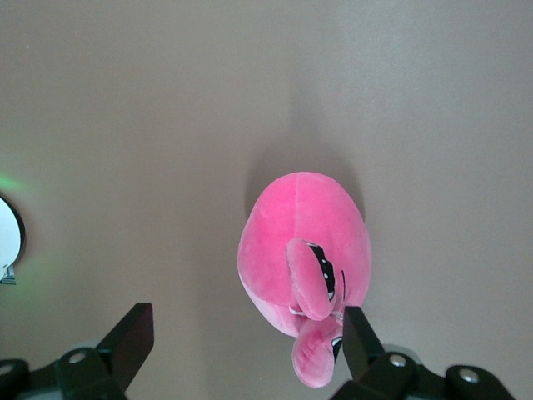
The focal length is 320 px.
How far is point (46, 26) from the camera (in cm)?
46.7
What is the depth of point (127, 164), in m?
0.475
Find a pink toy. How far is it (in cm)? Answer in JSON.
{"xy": [304, 257], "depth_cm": 24.7}
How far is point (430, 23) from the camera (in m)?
0.347
